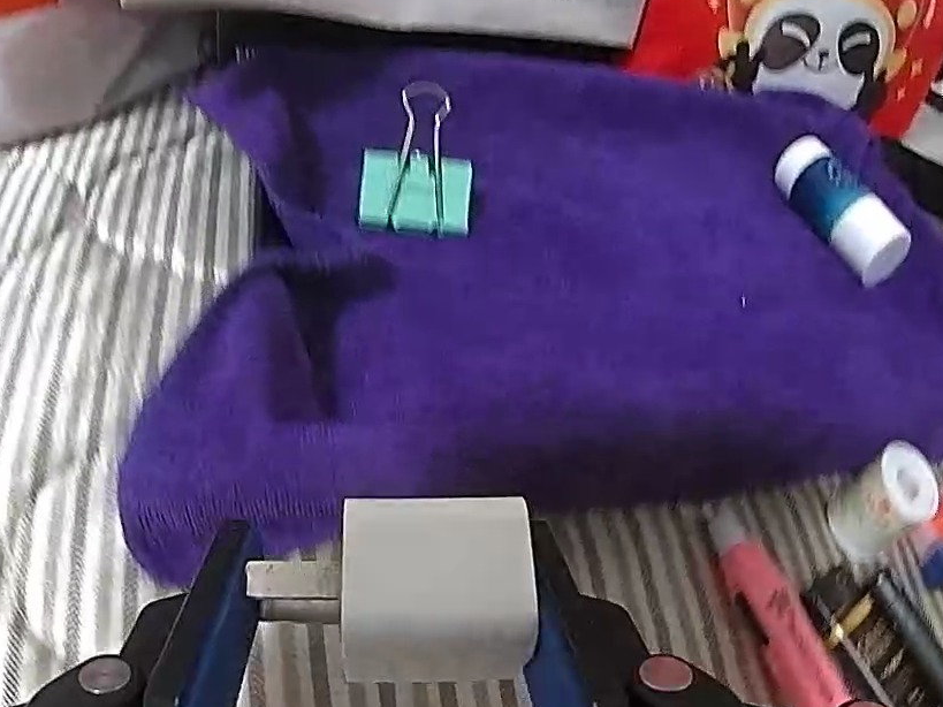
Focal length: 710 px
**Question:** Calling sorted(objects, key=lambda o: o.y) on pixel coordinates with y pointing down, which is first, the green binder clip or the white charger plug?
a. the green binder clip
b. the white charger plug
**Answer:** a. the green binder clip

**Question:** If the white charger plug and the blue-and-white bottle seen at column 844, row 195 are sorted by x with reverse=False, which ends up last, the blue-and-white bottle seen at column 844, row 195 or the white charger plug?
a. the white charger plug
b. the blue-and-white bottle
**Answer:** b. the blue-and-white bottle

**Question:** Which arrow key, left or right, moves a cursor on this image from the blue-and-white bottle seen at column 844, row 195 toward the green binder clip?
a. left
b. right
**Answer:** a. left

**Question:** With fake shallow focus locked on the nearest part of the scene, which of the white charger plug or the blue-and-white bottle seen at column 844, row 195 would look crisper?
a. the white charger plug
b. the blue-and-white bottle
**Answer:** a. the white charger plug

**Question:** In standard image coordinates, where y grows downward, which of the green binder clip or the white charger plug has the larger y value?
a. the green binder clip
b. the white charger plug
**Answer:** b. the white charger plug

